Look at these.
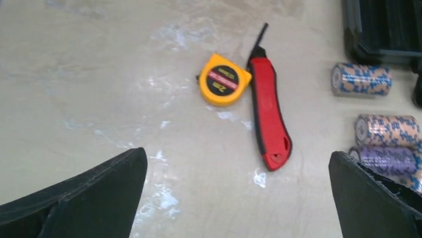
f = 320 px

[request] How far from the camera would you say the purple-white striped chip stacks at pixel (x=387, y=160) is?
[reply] about 352 millimeters
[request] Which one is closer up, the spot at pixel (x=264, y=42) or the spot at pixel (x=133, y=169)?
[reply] the spot at pixel (x=133, y=169)
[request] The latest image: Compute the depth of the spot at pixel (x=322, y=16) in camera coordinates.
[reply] about 430 millimeters
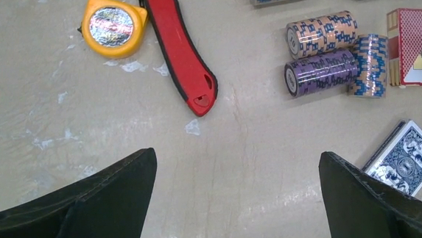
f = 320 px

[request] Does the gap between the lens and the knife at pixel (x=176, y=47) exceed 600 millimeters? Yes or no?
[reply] no
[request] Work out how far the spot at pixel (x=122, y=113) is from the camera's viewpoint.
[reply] about 341 millimeters
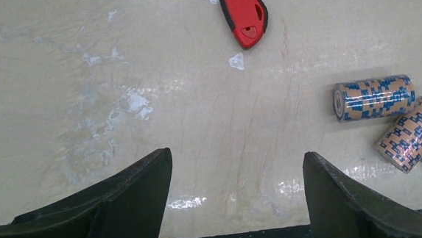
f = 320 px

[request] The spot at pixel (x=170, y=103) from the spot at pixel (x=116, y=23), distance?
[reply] about 97 millimeters
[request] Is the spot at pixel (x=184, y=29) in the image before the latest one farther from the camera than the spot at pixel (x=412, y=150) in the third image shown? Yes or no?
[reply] yes
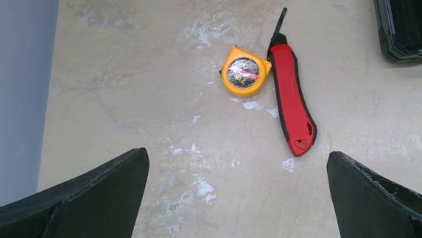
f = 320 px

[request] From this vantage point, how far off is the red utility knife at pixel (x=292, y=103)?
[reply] about 379 millimeters
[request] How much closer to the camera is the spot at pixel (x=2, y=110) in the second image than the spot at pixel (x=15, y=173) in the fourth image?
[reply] 129 millimeters
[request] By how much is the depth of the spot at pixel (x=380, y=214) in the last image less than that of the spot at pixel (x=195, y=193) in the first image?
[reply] 297 millimeters
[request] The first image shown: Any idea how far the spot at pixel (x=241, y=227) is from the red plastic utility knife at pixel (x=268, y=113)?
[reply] about 137 millimeters
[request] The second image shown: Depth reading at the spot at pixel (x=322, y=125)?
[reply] about 353 millimeters
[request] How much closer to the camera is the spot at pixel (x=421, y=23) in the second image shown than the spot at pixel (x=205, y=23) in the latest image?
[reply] 103 millimeters
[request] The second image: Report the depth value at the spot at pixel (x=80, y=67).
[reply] about 338 millimeters
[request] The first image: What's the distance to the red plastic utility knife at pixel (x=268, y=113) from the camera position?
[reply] about 380 millimeters
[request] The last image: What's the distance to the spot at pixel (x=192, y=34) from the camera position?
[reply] about 442 millimeters
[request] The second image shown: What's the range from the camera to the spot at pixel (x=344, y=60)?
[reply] about 315 millimeters
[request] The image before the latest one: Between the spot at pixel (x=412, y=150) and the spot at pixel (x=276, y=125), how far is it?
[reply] about 133 millimeters
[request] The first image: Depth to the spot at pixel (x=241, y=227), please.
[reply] about 373 millimeters
